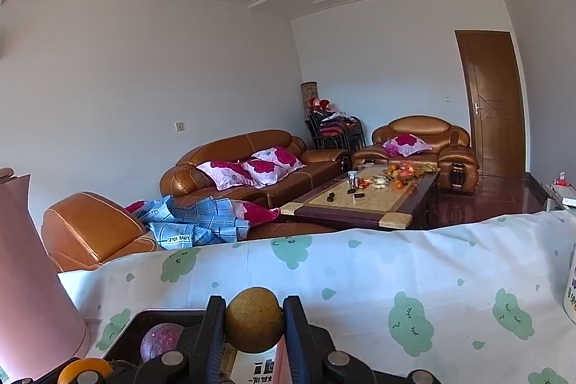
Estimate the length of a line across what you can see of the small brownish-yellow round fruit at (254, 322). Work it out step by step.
Physical span ≈ 2.7 cm
Edges: (254, 287), (254, 353)
Span in pixels = 353 - 287 = 66 px
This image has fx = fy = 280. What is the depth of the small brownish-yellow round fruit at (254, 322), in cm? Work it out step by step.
Distance from the camera = focal length × physical span / span in pixels = 280 × 2.7 / 66 = 11.5 cm
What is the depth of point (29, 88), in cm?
154.2
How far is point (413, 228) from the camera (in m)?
1.288
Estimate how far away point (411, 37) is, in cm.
281.2
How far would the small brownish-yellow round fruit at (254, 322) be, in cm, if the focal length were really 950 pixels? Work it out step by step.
Distance from the camera = focal length × physical span / span in pixels = 950 × 2.7 / 66 = 38.9 cm
